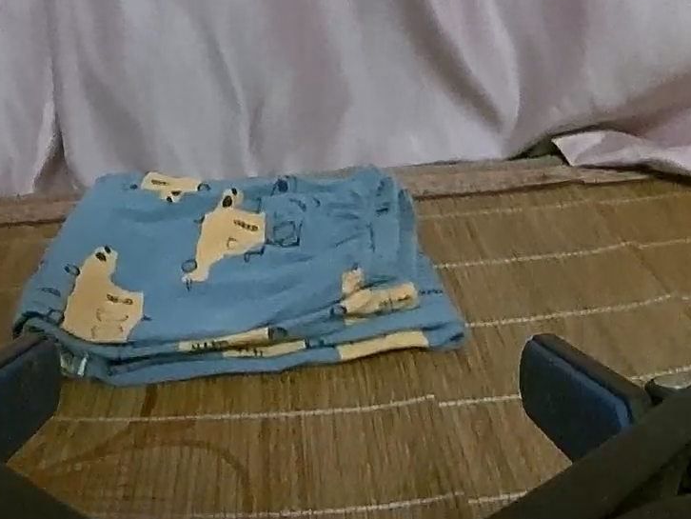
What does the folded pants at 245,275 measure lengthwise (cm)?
21.4 centimeters
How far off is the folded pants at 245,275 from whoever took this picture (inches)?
14.8 inches
